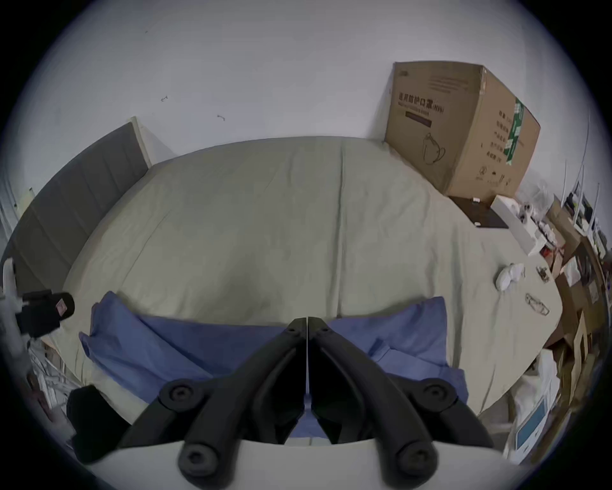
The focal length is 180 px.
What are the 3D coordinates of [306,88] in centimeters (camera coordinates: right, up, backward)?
(0.4, 78.8, -68.4)

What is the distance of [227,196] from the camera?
47.2 centimetres

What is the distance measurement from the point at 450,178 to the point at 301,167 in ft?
1.727

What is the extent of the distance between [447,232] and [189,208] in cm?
70.9

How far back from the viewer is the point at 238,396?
39 millimetres

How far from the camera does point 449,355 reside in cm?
19.2

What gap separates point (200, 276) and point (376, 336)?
31.6 centimetres

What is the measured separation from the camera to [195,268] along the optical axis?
12.29 inches

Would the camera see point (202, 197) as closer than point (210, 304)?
No

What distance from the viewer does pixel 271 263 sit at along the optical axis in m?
0.322

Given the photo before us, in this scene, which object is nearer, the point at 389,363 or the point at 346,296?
the point at 389,363

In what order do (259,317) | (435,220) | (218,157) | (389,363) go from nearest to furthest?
(389,363) < (259,317) < (435,220) < (218,157)

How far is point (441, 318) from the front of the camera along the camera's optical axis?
0.762 ft

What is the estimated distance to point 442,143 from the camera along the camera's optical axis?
1.489 feet

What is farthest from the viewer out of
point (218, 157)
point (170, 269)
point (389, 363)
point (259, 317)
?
point (218, 157)

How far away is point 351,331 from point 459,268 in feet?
0.947

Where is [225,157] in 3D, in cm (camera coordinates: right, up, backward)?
(-35.9, 39.6, -70.1)

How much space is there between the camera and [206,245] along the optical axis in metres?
0.351

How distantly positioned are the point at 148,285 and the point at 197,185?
0.389 m

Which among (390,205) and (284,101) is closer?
(390,205)

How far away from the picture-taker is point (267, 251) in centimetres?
33.9

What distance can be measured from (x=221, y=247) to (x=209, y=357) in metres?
0.218

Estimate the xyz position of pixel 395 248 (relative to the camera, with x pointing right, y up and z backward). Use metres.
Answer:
(0.183, -0.007, -0.341)
